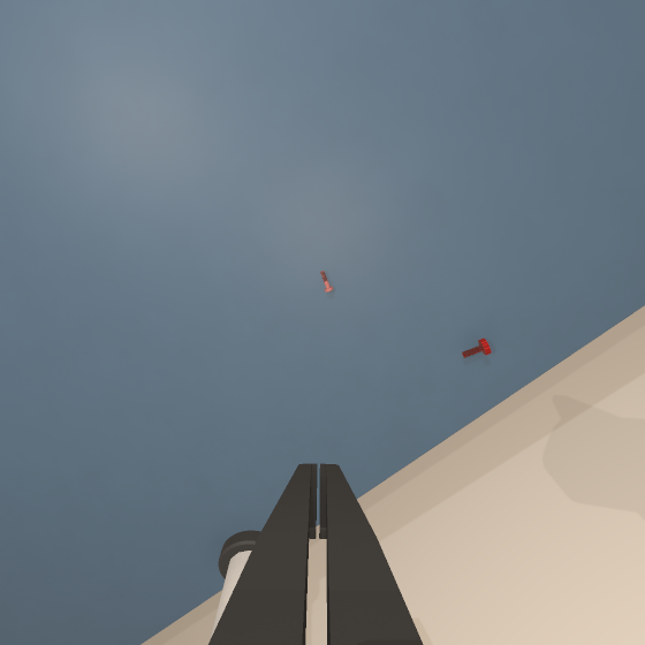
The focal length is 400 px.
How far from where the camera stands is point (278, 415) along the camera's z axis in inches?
19.45

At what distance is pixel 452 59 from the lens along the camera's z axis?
377mm

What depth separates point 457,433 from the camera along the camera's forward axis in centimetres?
88.3

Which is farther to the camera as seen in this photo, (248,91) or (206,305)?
(206,305)

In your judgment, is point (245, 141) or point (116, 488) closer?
point (245, 141)

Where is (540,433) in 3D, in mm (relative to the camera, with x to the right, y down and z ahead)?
(404, 206, 733)

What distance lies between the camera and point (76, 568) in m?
0.571

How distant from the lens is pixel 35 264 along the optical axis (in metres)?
0.437

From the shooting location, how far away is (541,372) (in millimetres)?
476

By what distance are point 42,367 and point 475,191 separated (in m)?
0.535

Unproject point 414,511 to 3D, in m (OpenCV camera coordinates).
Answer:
(0.184, 0.380, 0.795)

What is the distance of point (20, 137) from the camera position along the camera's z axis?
0.398 m

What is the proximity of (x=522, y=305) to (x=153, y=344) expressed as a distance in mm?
429

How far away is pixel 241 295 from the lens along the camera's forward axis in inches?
17.61

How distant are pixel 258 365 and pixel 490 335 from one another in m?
0.275

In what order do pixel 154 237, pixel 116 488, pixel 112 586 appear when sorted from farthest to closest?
pixel 112 586, pixel 116 488, pixel 154 237

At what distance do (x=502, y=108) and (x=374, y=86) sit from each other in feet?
0.420
